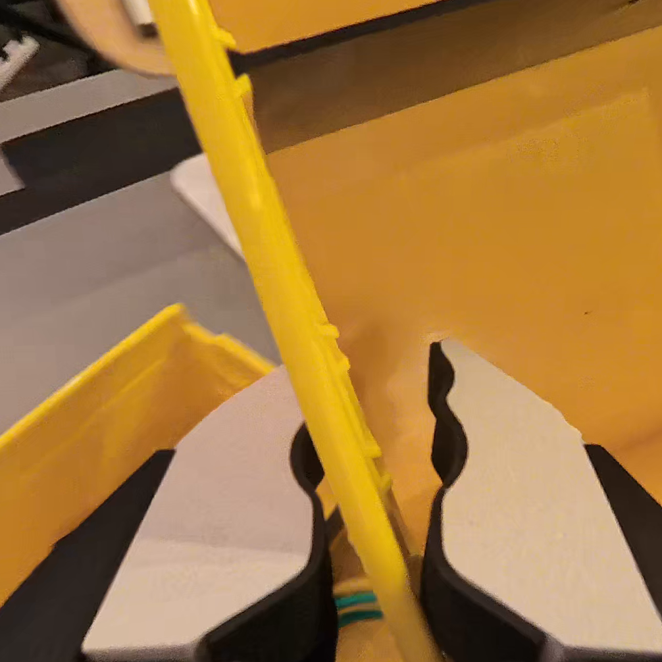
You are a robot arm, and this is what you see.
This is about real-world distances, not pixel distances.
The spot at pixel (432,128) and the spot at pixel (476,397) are 9.8 centimeters apart.
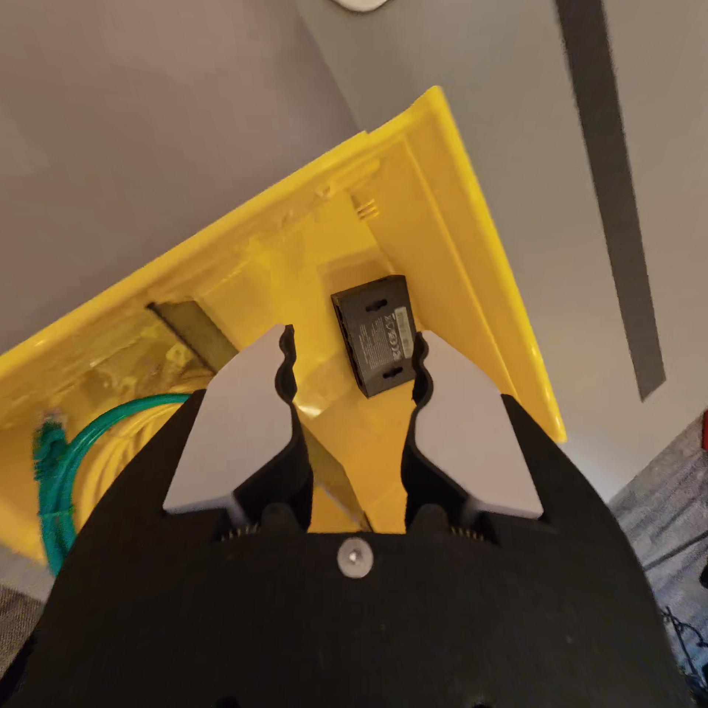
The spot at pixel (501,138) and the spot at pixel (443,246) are 14.9 centimeters apart.
